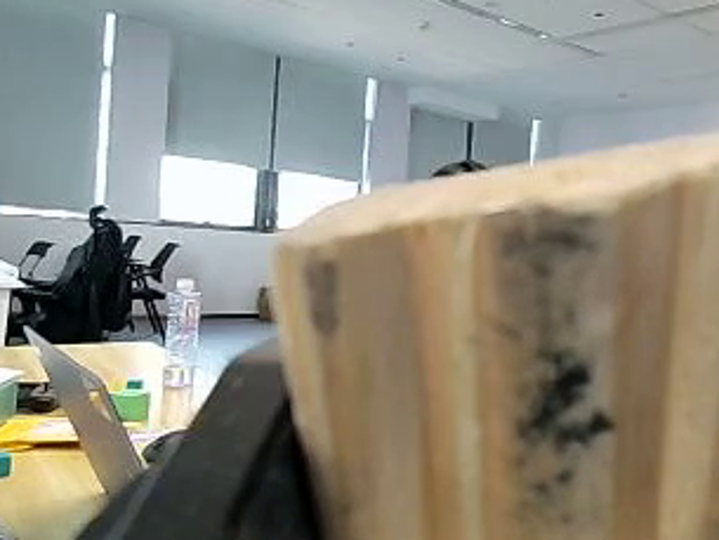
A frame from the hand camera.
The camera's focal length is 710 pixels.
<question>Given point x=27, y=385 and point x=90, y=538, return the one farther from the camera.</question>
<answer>point x=27, y=385</answer>
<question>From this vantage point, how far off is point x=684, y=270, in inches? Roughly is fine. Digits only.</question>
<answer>2</answer>
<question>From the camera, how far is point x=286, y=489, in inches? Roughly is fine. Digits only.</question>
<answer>3</answer>
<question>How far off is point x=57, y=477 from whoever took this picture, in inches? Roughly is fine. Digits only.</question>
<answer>40</answer>
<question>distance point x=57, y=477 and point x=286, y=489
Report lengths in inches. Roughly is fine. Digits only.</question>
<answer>40</answer>
